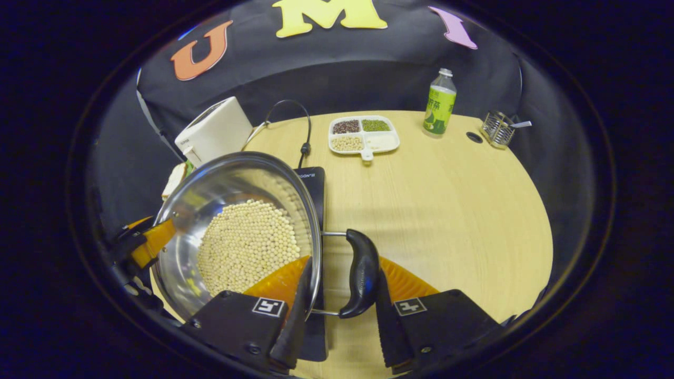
The spot at 321,95 vs the spot at 456,172, which is nearer the lens?

The spot at 456,172

which is deeper the spot at 468,150 or the spot at 303,250

The spot at 468,150

Compare the spot at 221,271 with the spot at 377,297: which one is closer to the camera?

The spot at 377,297

I want to know how far the spot at 202,250 is from the camera. Roughly is fine.

0.18 meters

Not the pixel distance, the real one: how far is the spot at 303,250 from the spot at 456,172? Roughly is fine.

0.34 meters

What's the length of the vector from the spot at 377,297 to the spot at 202,250? Roughly is fine.

0.25 meters

